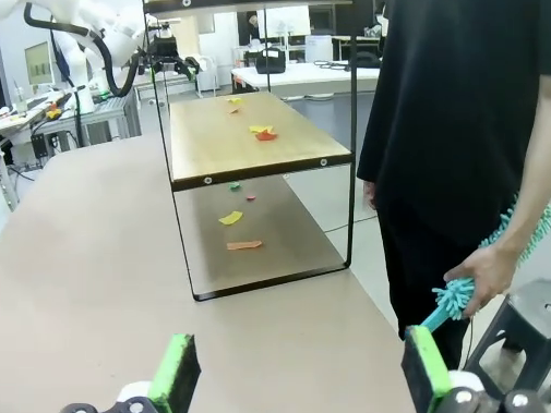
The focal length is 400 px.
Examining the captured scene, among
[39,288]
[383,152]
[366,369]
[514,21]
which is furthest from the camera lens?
[383,152]

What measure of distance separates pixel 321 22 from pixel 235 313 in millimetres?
5840

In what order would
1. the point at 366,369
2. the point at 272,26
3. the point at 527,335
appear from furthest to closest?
the point at 272,26 → the point at 527,335 → the point at 366,369

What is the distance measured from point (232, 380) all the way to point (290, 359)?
6.3 centimetres

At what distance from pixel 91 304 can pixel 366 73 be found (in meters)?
1.797

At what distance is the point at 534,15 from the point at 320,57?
15.591 feet

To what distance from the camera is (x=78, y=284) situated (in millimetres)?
508

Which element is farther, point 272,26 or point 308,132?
point 272,26

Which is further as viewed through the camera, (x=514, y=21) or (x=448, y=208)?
(x=448, y=208)

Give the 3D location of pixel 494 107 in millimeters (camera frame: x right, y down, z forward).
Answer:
(330, -152, 519)

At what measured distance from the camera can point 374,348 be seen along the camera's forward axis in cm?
38.5

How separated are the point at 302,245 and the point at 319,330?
0.555ft

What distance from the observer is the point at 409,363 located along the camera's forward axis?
0.126m

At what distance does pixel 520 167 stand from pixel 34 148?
2490 millimetres

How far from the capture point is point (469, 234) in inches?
24.35

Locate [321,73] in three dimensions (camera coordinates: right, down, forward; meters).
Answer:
(0.239, -0.699, 1.981)

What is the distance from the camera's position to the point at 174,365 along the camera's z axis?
11.4 cm

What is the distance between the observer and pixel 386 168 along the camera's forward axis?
683 mm

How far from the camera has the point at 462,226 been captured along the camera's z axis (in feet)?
2.035

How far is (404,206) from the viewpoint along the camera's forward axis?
2.276 feet

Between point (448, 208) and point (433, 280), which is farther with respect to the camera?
point (433, 280)

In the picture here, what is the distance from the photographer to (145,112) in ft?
11.432

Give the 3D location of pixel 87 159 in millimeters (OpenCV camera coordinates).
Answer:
(-511, -131, 989)
